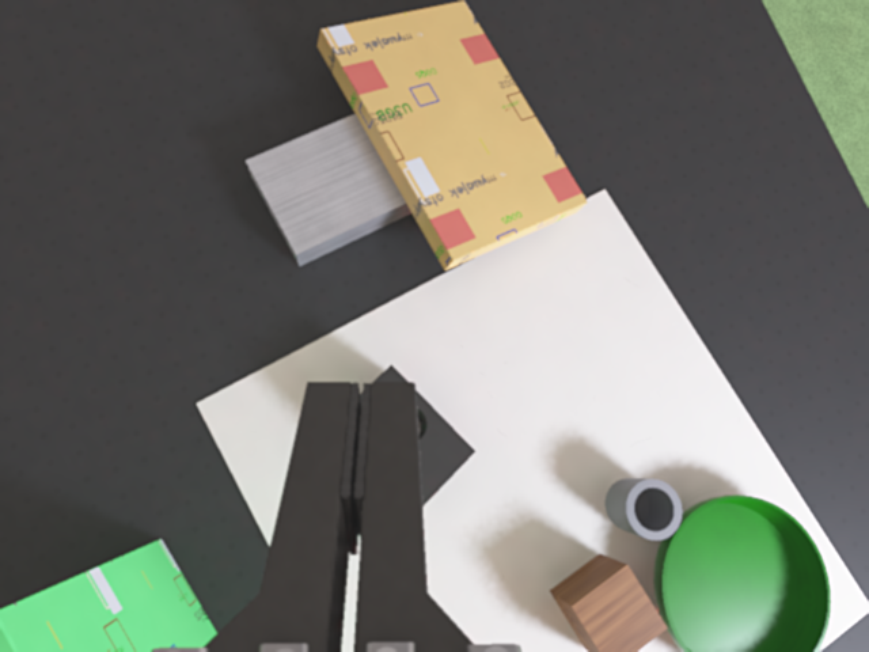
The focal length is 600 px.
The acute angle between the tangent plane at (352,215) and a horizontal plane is 0 deg.
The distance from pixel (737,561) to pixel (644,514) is 7 cm.
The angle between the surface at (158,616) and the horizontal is 90 deg.
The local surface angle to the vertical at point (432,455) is 90 deg.
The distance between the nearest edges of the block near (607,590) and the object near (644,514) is 2 cm.
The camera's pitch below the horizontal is 76 deg.
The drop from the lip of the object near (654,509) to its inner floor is 3 cm.
